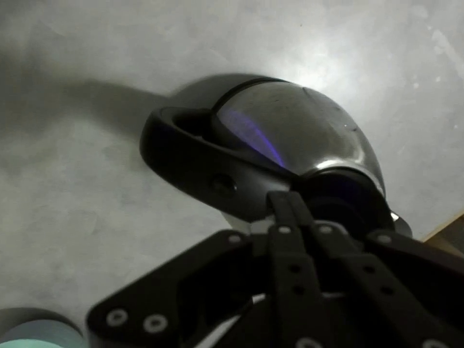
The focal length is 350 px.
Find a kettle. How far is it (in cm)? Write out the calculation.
Location: (276, 140)
Opposite edges: (141, 135), (378, 164)
Size in the image = √((378 - 141)² + (164 - 135)²) = 239 px
Physical size ≈ 16.7 cm
Distance = focal length × physical size / size in the image = 350 × 16.7 / 239 = 24.5 cm
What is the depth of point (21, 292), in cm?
49.9
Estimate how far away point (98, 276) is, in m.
0.499
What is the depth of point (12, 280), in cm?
49.1
